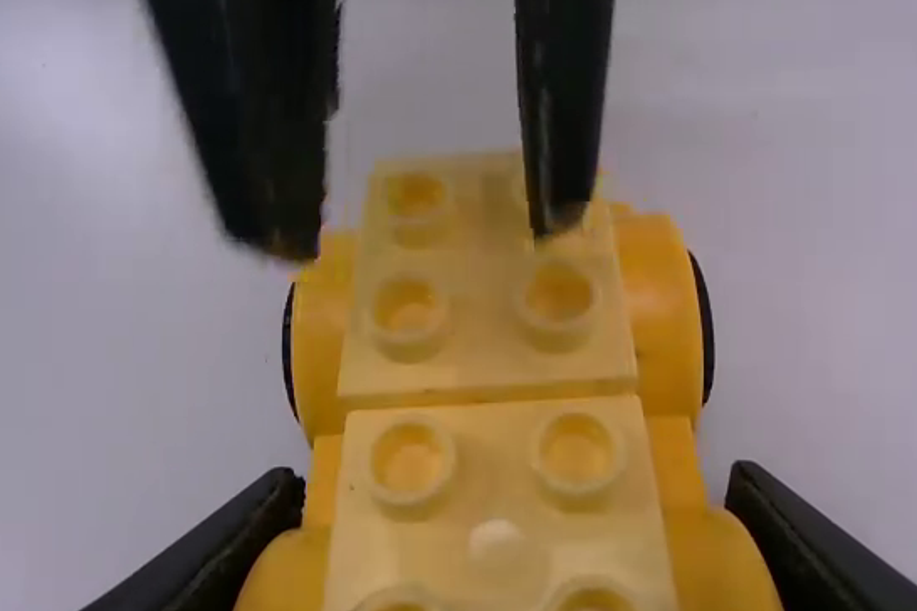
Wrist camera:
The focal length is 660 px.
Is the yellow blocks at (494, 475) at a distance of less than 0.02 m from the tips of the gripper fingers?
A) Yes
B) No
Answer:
B)
